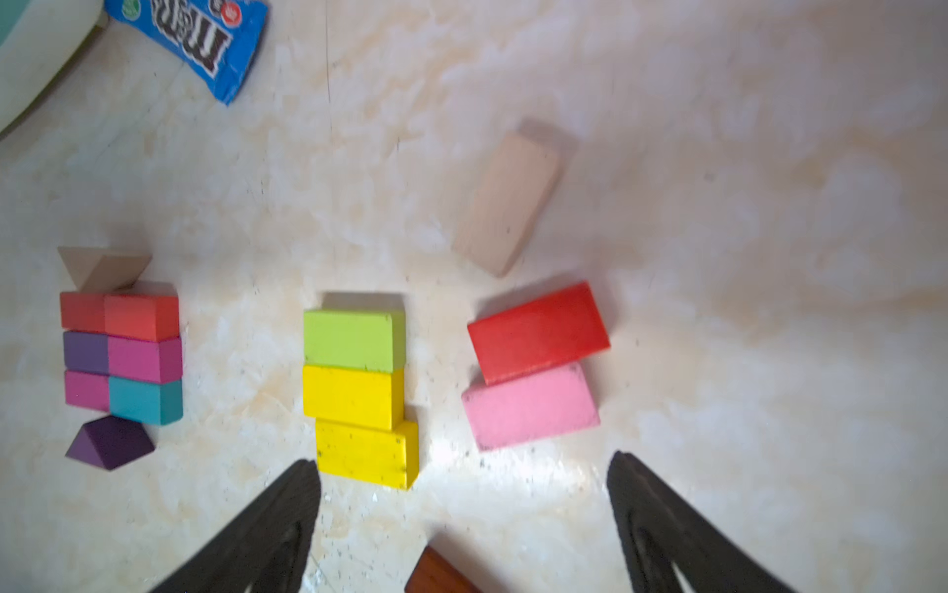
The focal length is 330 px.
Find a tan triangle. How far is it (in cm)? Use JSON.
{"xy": [103, 270], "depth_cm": 24.1}
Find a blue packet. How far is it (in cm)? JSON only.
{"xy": [209, 31], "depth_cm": 20.9}
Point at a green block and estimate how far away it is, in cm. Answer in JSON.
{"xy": [347, 338], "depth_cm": 19.0}
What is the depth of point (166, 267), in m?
0.256
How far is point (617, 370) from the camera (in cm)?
16.1
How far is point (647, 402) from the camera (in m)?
0.157
